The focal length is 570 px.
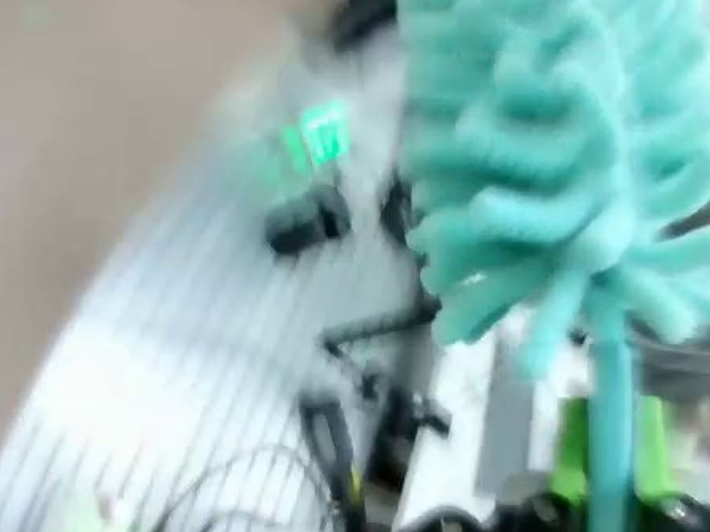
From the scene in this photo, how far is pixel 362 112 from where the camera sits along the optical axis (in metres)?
1.077

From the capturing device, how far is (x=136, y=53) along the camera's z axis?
600 mm

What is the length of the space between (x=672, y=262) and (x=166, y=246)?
624 millimetres

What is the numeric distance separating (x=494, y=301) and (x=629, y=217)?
3.8cm

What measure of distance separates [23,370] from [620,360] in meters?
0.464

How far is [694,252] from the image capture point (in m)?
0.126

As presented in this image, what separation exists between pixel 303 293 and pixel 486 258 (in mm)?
690

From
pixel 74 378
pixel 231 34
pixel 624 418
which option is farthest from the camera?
pixel 231 34

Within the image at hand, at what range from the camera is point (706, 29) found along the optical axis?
0.127 m

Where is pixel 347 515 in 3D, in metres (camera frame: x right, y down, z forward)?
(-0.011, 0.340, 0.734)

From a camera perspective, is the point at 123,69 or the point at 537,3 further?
the point at 123,69

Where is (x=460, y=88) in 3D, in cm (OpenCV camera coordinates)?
(2.6, -4.4, 13.5)

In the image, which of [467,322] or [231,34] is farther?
[231,34]

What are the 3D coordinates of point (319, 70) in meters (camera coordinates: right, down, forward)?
(-0.066, -0.358, 1.014)

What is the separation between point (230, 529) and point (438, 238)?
60.0cm

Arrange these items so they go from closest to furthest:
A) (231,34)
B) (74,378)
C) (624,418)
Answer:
1. (624,418)
2. (74,378)
3. (231,34)

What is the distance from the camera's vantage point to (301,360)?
2.544 feet

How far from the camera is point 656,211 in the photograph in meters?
0.128

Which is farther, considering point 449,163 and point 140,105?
point 140,105

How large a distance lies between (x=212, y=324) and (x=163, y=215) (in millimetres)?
146

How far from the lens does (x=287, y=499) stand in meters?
0.686

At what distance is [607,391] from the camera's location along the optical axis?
116 millimetres

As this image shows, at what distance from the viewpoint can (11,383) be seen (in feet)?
1.358
